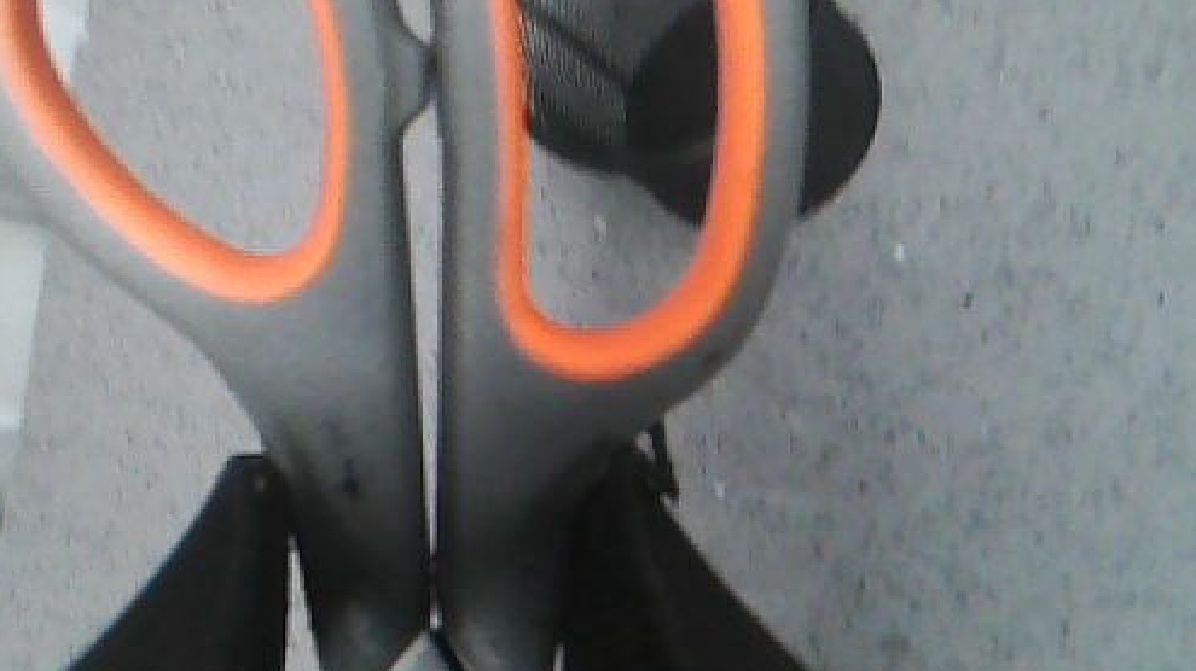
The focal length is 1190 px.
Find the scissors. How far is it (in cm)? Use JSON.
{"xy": [433, 628], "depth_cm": 11.2}
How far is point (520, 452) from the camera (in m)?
0.103
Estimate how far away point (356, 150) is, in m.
0.100
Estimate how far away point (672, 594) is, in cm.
8.7
